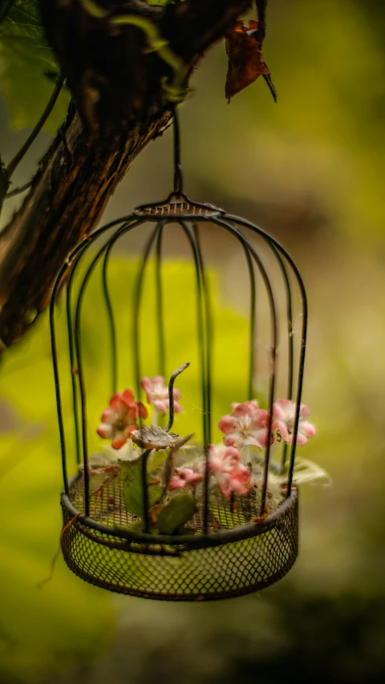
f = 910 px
I'd like the distance from the camera to the twig located at <36, 127>. Reply in plain English. The distance from the camera to the twig located at <36, 127> is 403mm.
Which is more close to camera, the spot at <130, 99> or the flower cluster located at <219, 457>? Reply in plain English. Looking at the spot at <130, 99> and the flower cluster located at <219, 457>, the camera sits closer to the spot at <130, 99>.
Please give distance of the cage base located at <183, 561> from the spot at <130, 99>. Reply in plain English. The distance of the cage base located at <183, 561> from the spot at <130, 99> is about 184mm.
